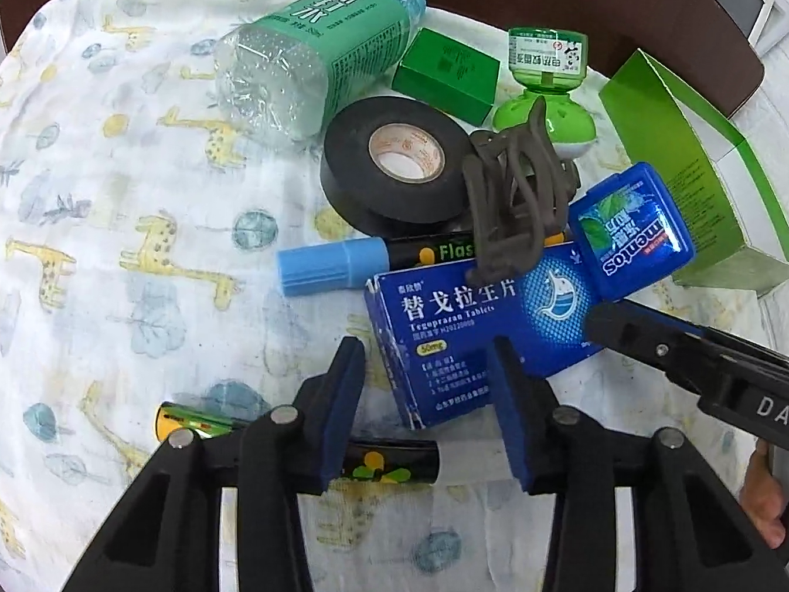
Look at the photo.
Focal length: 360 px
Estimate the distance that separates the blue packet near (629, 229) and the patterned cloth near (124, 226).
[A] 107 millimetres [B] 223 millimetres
B
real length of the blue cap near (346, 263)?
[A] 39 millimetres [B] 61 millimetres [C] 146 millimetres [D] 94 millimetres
A
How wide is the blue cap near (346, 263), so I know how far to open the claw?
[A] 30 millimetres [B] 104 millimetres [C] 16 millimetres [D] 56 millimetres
C
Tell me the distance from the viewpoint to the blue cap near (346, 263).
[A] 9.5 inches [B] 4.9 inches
B
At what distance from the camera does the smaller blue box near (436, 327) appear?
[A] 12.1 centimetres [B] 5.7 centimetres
A
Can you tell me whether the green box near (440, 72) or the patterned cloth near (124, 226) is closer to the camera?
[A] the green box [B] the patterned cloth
B
